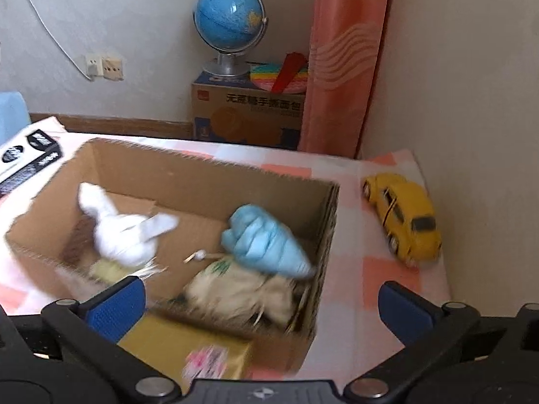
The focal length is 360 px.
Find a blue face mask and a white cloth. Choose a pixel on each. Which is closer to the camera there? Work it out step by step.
Blue face mask: pixel (264, 238), depth: about 23.7 cm
White cloth: pixel (120, 228), depth: about 27.3 cm
Comparison: 23.7 < 27.3
Answer: blue face mask
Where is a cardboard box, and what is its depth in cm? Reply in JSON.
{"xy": [197, 175], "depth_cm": 30.7}
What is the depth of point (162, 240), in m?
0.31
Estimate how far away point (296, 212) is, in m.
0.30
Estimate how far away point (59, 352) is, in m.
0.08
